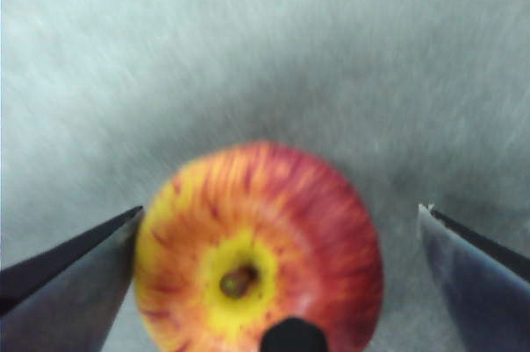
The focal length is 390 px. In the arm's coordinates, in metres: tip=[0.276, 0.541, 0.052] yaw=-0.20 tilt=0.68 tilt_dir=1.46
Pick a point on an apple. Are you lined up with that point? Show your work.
Apple: at (263, 256)
Spot straight below the gripper: (287, 216)
Error right in the image ≈ -0.004 m
Error up in the image ≈ -0.014 m
Image right, in the arm's axes = (cos(yaw), sin(yaw)) = (cos(-0.20), sin(-0.20)) = (0.980, -0.199)
Image up, in the arm's axes = (-sin(yaw), cos(yaw)) = (0.199, 0.980)
Move = error right × image right + error up × image up = -0.004 × (0.980, -0.199) + (-0.014) × (0.199, 0.980) = (-0.007, -0.013) m
Target = tip + move = (0.276, 0.541) + (-0.007, -0.013) = (0.269, 0.528) m
Distance to move = √((-0.007)² + (-0.013)²) = 0.015 m
Lined up (within 0.02 m)? 0.015 < 0.02, so yes
